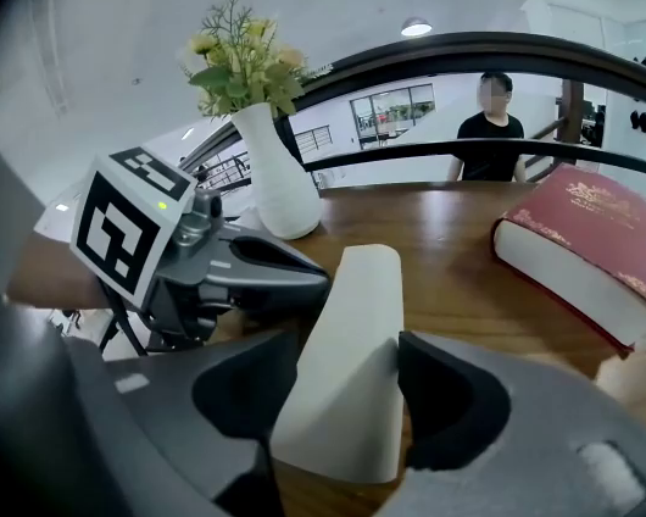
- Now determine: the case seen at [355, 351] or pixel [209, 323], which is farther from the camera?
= pixel [209, 323]
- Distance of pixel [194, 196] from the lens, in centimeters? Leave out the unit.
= 12.2
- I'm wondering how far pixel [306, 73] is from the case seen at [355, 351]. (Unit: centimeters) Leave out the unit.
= 35.3
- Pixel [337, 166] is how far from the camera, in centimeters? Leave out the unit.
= 48.9
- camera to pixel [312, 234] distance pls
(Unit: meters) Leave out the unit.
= 0.296
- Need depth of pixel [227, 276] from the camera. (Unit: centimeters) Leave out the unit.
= 11.5
